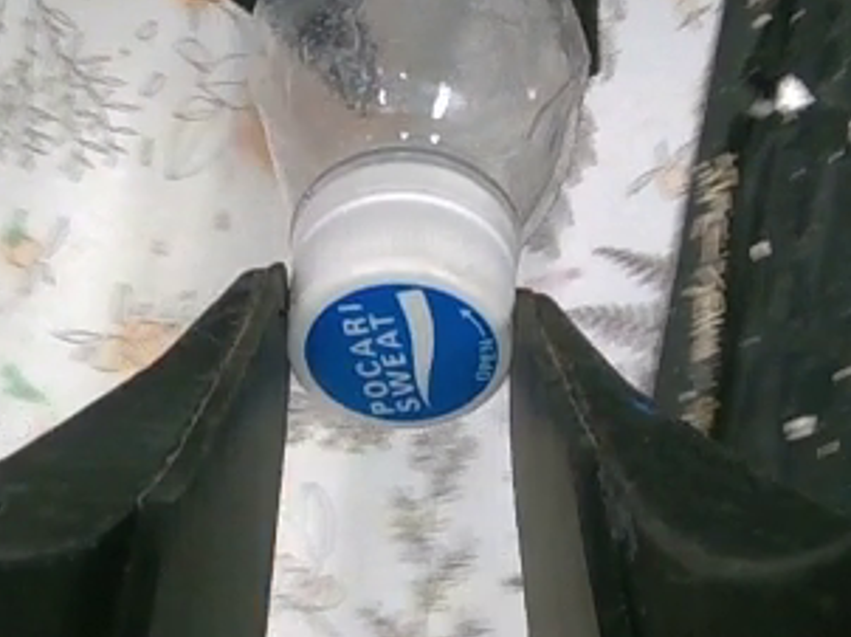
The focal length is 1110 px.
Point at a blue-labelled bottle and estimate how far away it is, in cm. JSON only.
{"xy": [424, 66], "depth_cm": 16.1}
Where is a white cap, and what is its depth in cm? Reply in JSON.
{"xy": [407, 243], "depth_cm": 13.8}
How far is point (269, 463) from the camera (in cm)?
12.8
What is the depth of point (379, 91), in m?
0.160
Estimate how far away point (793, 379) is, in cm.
32.4
